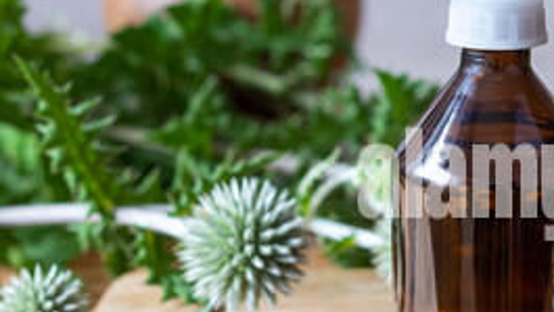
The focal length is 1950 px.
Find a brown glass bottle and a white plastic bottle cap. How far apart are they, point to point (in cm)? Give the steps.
Brown glass bottle: at (494, 266), depth ≈ 58.1 cm
White plastic bottle cap: at (496, 13), depth ≈ 56.7 cm
Offset across the image ≈ 7.4 cm
Depth offset = 58.1 - 56.7 = 1.4 cm
Straight-line distance = √(offset across the image² + depth offset²) = √(7.4² + 1.4²) = 7.5 cm
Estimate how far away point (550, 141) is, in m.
0.58
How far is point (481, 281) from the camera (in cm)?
58.3
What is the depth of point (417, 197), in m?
0.59
